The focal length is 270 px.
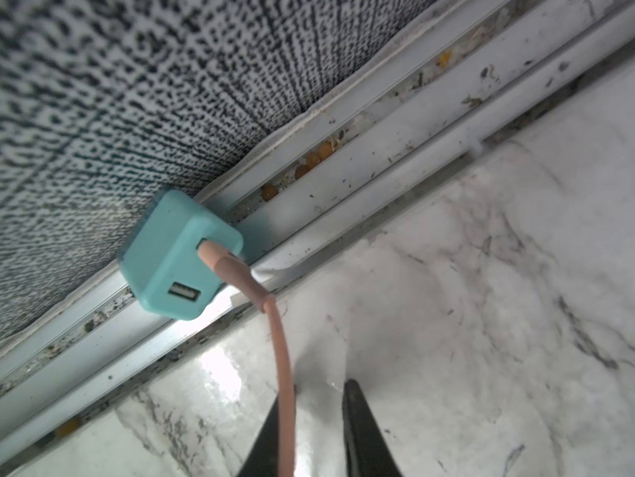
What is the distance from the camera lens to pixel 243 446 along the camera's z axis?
102 millimetres

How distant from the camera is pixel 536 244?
88 mm

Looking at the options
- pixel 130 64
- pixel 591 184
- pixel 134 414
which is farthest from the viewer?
pixel 134 414

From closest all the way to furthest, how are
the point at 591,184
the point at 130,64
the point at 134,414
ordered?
the point at 130,64
the point at 591,184
the point at 134,414

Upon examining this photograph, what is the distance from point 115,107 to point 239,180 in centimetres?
7.2

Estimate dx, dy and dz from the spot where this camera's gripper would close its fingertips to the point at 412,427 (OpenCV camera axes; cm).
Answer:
(3.6, 1.3, 0.2)

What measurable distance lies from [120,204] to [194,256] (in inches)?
1.39

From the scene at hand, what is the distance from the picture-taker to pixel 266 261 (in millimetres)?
117

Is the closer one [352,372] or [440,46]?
[352,372]

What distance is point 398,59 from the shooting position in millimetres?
123

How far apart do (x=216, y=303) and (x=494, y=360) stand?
105 millimetres

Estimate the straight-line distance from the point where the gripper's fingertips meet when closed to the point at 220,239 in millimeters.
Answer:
63

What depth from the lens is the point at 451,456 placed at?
0.10m

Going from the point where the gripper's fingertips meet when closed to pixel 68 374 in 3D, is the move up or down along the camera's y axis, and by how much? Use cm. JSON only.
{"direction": "down", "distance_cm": 1.8}

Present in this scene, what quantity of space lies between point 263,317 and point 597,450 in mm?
127

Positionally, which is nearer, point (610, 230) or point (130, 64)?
point (130, 64)

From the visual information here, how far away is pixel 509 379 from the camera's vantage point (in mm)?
93

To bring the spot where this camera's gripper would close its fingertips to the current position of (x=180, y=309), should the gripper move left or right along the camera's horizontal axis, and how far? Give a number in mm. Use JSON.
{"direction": "left", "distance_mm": 52}

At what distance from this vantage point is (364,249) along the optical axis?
3.58 inches

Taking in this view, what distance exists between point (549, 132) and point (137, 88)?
116 mm

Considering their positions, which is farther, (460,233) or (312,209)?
(312,209)

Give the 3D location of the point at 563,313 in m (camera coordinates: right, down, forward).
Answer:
(0.082, 0.024, 0.090)

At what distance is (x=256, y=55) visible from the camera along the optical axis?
0.07 m

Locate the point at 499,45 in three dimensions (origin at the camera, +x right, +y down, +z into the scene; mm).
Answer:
(75, -74, 112)

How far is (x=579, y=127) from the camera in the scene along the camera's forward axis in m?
0.08

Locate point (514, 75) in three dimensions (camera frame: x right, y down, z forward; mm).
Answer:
(80, -62, 112)

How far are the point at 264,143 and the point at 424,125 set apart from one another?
73mm
